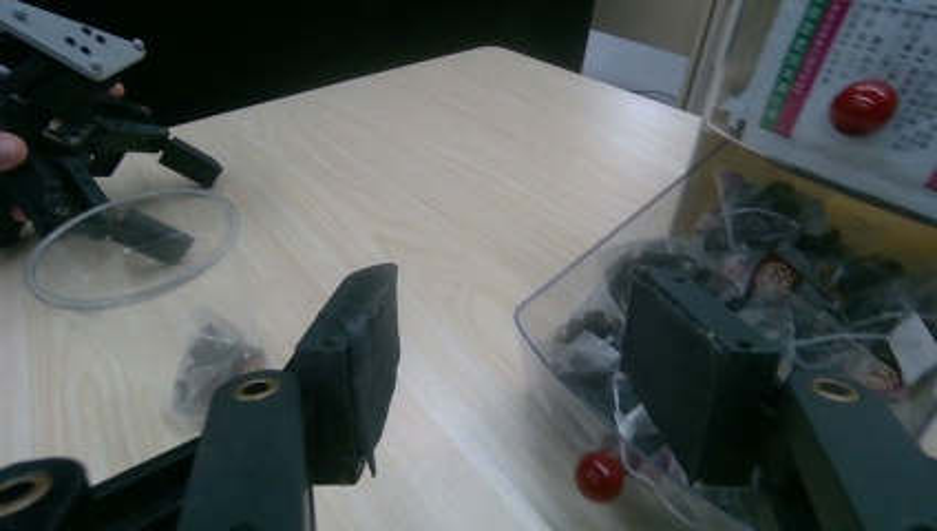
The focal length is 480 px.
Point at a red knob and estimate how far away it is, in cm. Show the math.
Location: (862, 107)
Edges: (864, 80), (864, 133)
Size in pixels = 133 − 80 = 53 px
Physical size ≈ 1.7 cm
Depth = focal length × physical size ÷ size in pixels = 480 × 1.7 ÷ 53 = 15.4 cm
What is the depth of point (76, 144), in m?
0.28
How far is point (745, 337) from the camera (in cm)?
7.1
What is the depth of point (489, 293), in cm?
28.8
